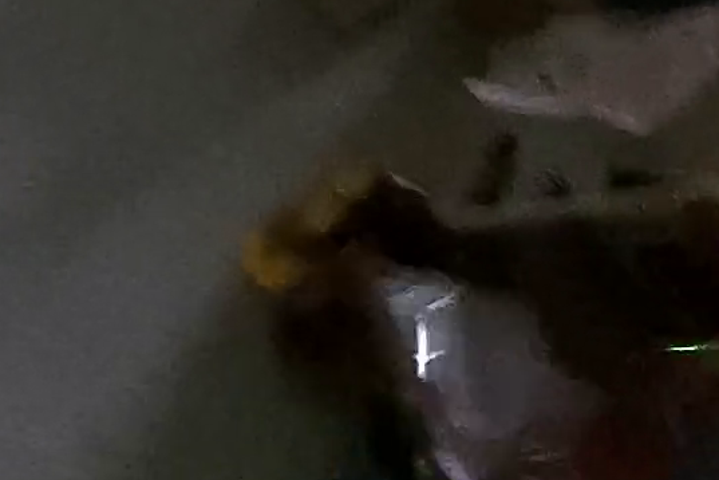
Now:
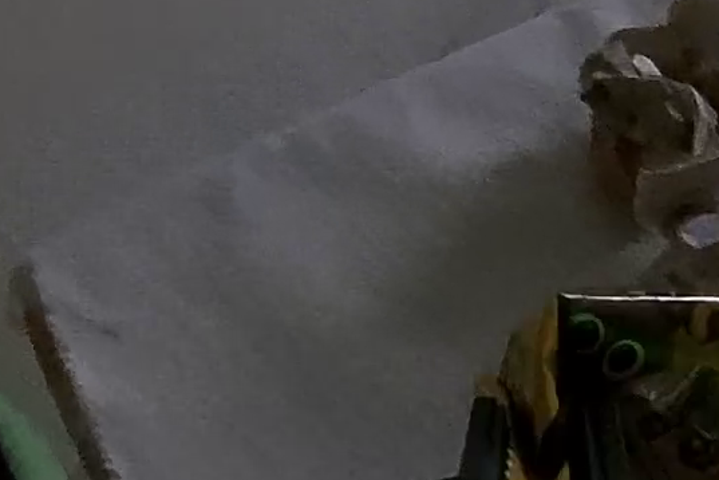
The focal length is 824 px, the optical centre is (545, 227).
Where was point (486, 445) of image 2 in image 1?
on the gripper
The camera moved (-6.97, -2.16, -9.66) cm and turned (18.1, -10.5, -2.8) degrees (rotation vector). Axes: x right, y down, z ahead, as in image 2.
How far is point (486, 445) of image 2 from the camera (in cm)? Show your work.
In image 1: it moves with the camera, so can't triangulate
Estimated depth ≈ 10.4 cm
